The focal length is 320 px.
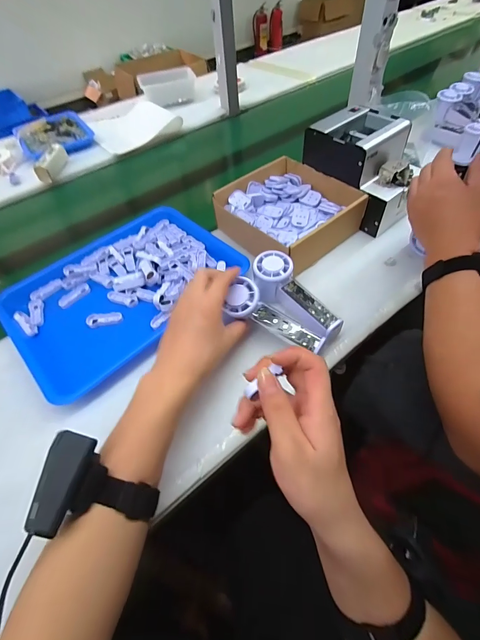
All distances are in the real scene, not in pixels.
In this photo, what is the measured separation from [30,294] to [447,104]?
101.1cm

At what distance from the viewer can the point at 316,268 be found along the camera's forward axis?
0.51 m

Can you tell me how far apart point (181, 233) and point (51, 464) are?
0.43 meters

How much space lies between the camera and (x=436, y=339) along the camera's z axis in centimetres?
35.0

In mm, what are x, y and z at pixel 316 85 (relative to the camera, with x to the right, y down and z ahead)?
(259, -800, 1033)

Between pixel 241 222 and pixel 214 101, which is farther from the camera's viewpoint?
pixel 214 101

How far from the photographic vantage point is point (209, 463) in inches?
14.05

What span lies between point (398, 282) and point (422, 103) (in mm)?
305

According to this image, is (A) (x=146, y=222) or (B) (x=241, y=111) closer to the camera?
(A) (x=146, y=222)

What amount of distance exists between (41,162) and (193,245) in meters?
0.46

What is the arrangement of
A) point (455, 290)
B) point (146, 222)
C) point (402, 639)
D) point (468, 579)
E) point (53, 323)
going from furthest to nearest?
point (468, 579)
point (146, 222)
point (53, 323)
point (455, 290)
point (402, 639)

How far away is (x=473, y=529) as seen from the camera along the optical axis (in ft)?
2.60

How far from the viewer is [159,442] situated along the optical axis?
0.996 ft

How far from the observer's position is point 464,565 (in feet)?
2.53

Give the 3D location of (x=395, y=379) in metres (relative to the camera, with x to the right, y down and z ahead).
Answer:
(0.232, 0.088, 0.473)

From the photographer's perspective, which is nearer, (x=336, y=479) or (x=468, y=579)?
(x=336, y=479)

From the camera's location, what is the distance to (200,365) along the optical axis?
0.34m

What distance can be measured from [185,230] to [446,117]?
28.06 inches

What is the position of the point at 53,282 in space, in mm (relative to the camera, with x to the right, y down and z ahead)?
(-311, -64, 532)

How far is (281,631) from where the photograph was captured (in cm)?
37.7

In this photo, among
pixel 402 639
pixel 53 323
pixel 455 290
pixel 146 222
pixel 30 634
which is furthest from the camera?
pixel 146 222

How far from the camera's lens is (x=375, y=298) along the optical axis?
47.4cm

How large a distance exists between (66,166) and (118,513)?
79.4cm
